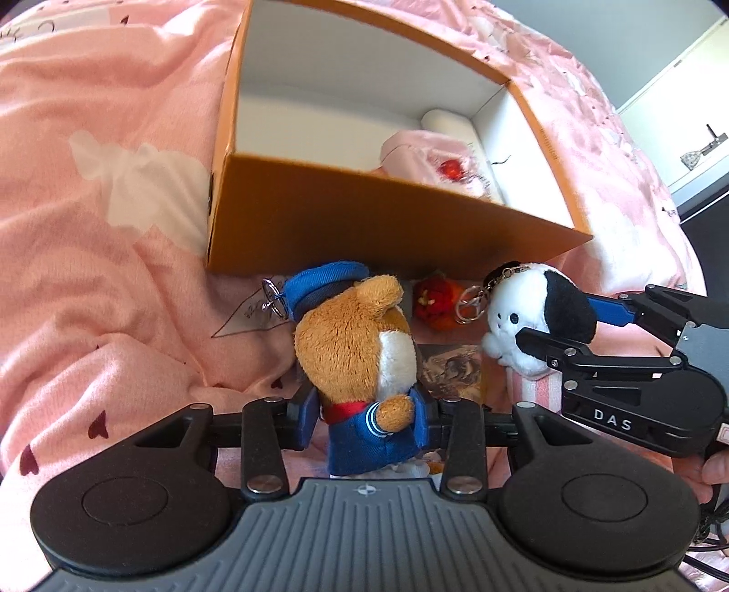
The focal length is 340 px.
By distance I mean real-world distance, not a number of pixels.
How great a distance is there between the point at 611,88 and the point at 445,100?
8.050 feet

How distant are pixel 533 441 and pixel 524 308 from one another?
147 mm

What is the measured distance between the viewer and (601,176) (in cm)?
34.3

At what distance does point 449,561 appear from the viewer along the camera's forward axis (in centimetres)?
4.0

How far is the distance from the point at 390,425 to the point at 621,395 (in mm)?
111

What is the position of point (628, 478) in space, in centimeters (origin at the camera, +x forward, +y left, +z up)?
(4.8, -5.5, -3.7)

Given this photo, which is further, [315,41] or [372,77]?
[372,77]

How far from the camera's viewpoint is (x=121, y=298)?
0.483 feet

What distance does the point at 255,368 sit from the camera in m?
0.212

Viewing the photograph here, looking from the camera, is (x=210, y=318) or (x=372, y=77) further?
(x=372, y=77)

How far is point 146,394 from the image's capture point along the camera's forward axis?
12.6 centimetres

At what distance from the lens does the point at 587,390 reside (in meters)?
0.135

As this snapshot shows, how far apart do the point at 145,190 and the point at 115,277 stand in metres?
0.081

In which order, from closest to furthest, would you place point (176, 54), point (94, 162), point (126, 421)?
point (126, 421)
point (94, 162)
point (176, 54)

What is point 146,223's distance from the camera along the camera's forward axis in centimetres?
18.3

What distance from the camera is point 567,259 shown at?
1.020ft

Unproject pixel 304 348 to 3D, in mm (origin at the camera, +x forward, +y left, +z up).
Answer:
(141, 25, -19)

